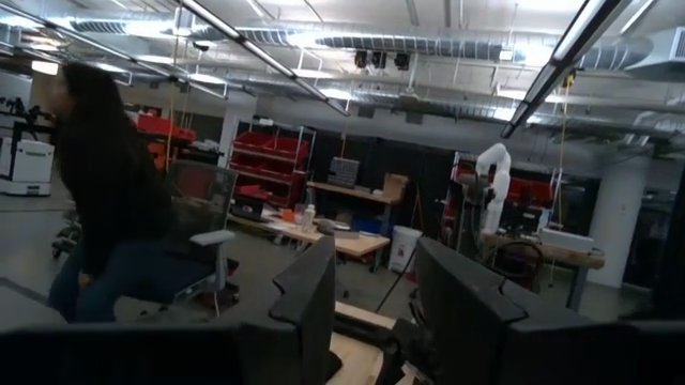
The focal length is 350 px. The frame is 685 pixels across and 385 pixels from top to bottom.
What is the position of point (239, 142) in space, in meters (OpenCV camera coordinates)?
(-1.620, -0.817, 5.308)

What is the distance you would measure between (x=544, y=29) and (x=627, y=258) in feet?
11.01

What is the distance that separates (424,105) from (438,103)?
22.6 centimetres

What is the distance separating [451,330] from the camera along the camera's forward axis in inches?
3.20

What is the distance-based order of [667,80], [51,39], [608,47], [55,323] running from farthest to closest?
1. [51,39]
2. [667,80]
3. [608,47]
4. [55,323]

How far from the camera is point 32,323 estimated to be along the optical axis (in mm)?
2056

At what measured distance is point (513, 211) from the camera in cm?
319.7

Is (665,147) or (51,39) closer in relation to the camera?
(665,147)

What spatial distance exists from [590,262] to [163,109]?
225.93 inches

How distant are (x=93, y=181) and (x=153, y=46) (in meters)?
4.57

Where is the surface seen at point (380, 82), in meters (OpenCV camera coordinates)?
(0.475, -1.514, 4.628)

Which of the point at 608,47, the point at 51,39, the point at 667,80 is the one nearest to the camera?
the point at 608,47

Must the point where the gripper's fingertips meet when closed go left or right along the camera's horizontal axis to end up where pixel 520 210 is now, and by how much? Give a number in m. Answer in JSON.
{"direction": "right", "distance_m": 1.600}

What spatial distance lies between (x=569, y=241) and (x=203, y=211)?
243.0 centimetres

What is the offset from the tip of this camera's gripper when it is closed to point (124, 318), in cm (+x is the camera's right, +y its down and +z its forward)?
(-142.7, 76.7, 209.8)

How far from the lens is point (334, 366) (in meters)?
0.65

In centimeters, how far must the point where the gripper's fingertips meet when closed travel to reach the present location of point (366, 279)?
417.7

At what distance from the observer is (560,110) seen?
171.77 inches

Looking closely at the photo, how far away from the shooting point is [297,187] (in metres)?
5.14

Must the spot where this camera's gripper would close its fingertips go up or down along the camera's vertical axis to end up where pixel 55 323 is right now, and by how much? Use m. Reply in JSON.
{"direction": "down", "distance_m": 0.766}

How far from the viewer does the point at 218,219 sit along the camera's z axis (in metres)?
2.26

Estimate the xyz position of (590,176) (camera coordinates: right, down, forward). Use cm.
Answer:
(337.9, -26.2, 472.7)

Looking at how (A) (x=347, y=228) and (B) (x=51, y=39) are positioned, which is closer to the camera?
(A) (x=347, y=228)

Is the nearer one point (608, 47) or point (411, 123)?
point (608, 47)

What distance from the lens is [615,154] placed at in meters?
4.68

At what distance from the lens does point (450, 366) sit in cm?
8.2

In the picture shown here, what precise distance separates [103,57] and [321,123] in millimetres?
3479
